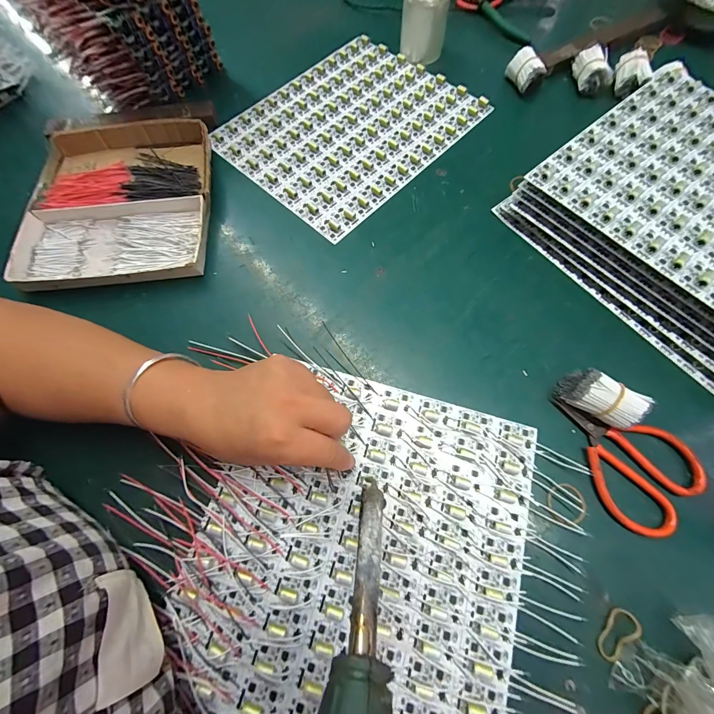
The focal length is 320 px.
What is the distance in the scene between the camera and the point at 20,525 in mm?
173

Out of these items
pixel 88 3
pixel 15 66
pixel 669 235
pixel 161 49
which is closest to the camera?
pixel 669 235

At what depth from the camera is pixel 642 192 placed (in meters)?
0.29

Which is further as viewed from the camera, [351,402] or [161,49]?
[161,49]

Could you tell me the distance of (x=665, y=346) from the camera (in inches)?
11.56

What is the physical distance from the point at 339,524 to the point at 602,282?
1.074 ft

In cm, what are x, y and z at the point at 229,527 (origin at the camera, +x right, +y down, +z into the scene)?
(-10.0, 13.4, 25.4)

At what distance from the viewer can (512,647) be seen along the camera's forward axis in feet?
0.73

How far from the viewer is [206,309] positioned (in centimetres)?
32.7

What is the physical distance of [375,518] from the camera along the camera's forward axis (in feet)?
0.65

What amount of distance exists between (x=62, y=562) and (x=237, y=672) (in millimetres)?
141

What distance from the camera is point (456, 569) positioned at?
0.791 feet

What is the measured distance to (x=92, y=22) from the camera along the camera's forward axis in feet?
1.13

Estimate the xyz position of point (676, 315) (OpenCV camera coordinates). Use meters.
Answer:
(0.279, -0.037, 0.283)

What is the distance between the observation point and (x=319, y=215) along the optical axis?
360 millimetres

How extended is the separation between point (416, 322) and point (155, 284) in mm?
271

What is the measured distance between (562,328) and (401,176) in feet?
0.79

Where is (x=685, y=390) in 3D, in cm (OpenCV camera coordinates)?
(29.1, 3.0, 28.7)

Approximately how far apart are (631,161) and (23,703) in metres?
0.54

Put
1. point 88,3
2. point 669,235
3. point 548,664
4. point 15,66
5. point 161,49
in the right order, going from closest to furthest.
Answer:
point 548,664 → point 669,235 → point 88,3 → point 161,49 → point 15,66

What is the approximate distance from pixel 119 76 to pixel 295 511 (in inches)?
21.25

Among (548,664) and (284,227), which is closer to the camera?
(548,664)
